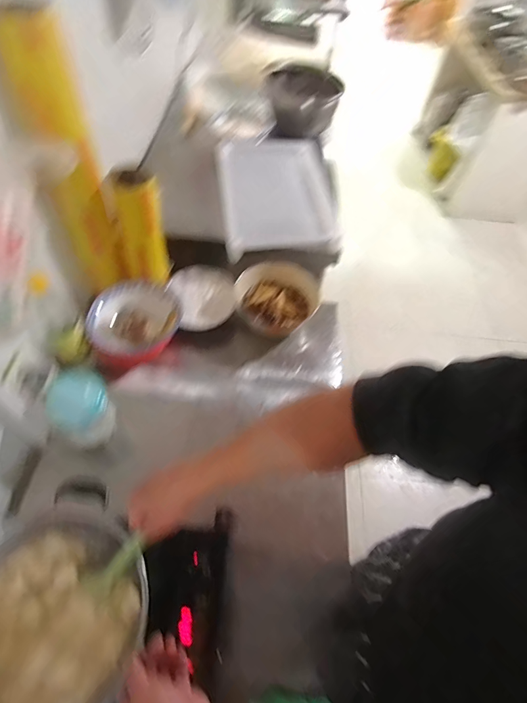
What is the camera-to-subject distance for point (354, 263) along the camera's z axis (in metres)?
2.198

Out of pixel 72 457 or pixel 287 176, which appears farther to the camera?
pixel 287 176

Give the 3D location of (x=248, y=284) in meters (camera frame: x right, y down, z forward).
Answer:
(-0.037, -0.160, 0.936)

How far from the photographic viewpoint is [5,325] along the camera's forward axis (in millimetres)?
522

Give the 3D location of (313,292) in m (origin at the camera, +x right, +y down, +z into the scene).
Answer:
(0.127, -0.149, 0.987)

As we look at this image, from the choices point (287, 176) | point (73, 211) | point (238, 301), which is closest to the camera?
point (73, 211)

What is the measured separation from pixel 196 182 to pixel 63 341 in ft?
2.664

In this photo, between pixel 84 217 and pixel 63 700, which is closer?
pixel 63 700

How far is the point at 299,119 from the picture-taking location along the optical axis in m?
1.253

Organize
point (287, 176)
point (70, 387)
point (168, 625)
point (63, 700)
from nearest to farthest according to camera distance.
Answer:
1. point (63, 700)
2. point (168, 625)
3. point (70, 387)
4. point (287, 176)

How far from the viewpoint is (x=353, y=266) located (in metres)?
2.196

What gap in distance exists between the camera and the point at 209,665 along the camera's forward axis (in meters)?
0.562

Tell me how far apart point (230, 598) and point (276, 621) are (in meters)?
0.078

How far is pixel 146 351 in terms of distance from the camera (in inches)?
31.89

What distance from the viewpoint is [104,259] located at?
847 mm

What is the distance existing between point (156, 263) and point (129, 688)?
0.739m

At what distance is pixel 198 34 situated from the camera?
4.682ft

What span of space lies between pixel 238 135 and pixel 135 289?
2.061 ft

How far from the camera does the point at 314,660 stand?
1.909 ft

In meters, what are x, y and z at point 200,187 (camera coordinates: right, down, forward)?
(-0.215, -0.562, 1.338)

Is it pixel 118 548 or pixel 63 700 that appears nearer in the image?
pixel 63 700

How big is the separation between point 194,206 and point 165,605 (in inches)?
47.18

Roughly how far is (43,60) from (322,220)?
67.1 centimetres
